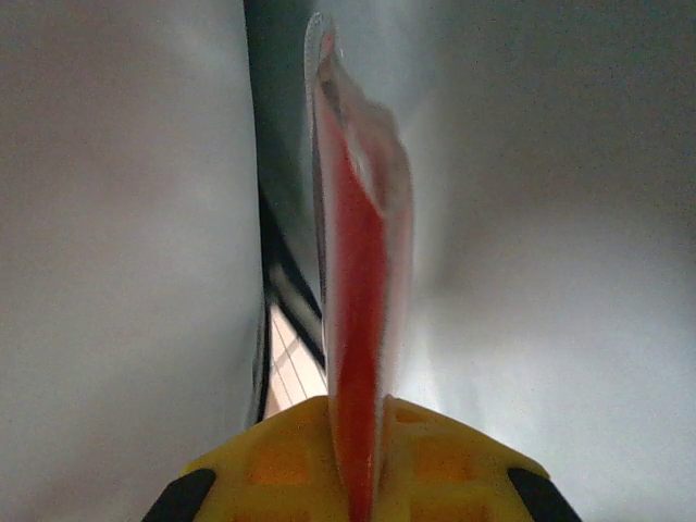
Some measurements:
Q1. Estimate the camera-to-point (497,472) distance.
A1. ~0.062 metres

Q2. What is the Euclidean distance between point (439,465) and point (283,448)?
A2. ~0.026 metres

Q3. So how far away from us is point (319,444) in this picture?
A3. ~0.072 metres

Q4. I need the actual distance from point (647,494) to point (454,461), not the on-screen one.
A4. ~0.147 metres

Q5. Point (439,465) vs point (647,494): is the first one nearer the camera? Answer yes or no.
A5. yes

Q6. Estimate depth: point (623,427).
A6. ~0.164 metres

